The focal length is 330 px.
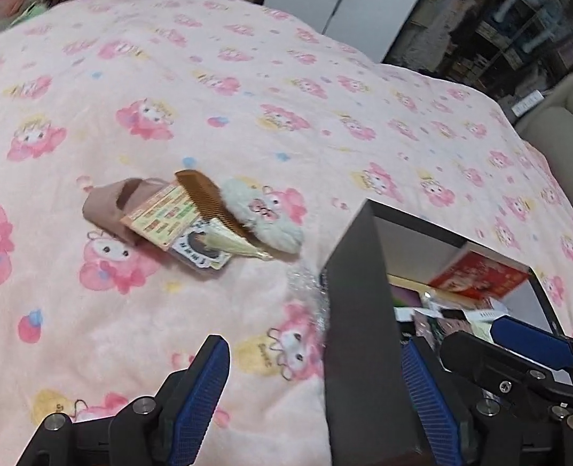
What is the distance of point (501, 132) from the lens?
906 mm

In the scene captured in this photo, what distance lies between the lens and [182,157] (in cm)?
39.8

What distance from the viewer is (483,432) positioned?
0.060 metres

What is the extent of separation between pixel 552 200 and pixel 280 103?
2.558 feet

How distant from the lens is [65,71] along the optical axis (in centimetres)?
41.3

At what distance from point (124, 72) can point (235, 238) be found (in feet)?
1.104

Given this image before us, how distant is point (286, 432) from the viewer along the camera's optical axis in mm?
232

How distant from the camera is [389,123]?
72.0 cm

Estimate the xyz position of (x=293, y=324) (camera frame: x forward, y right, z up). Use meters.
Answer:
(0.305, 0.006, -0.086)

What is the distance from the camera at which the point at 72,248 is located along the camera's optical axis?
267mm

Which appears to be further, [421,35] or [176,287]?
[421,35]

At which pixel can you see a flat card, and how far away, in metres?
(161,218), 0.309 metres

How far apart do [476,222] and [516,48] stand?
71.69 inches

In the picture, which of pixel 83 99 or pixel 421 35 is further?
pixel 421 35

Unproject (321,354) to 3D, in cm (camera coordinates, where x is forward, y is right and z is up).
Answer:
(29.4, 3.2, -11.4)

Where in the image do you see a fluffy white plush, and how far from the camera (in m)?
[262,220], 0.343 m

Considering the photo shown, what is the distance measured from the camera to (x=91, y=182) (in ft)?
1.061

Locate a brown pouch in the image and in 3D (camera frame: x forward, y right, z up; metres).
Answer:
[110, 204], at (0.289, -0.173, 0.030)

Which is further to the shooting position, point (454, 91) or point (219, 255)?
point (454, 91)

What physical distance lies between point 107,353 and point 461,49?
2212 millimetres

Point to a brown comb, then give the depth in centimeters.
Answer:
[209,199], 37.0 centimeters
